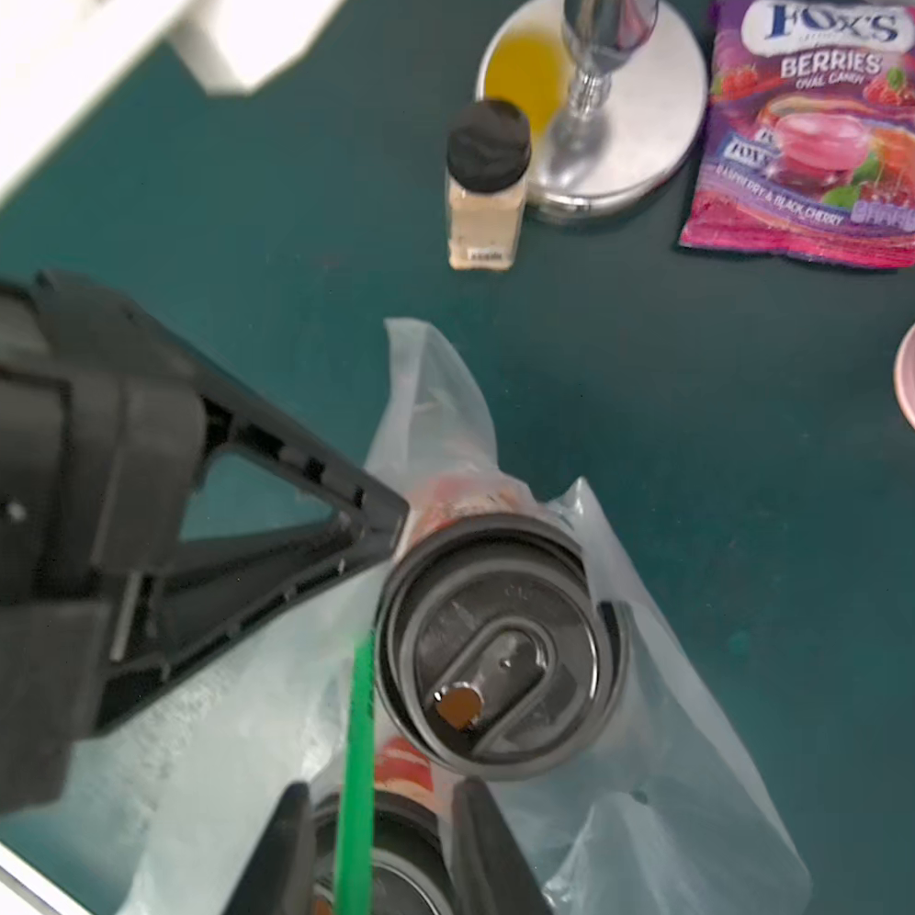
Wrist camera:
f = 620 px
**Question:** Suppose you skip the green straw at (350, 909) except when it is farther from the camera than the black lid at (491, 131). Do you skip the green straw at (350, 909)?
**Answer:** yes

**Question:** If two balls were rolled at equal speed straight from the camera, one to the black lid at (491, 131) and one to the green straw at (350, 909), which object would be hit later, the black lid at (491, 131) or the green straw at (350, 909)?
**Answer:** the black lid

**Question:** A curtain drawn across the picture starting from the right side would cover which first, the green straw at (350, 909) or the black lid at (491, 131)?
**Answer:** the black lid

**Question:** Which direction, right or left as seen by the camera, moves the green straw at (350, 909) horizontally farther from the black lid at (491, 131)?
**Answer:** left

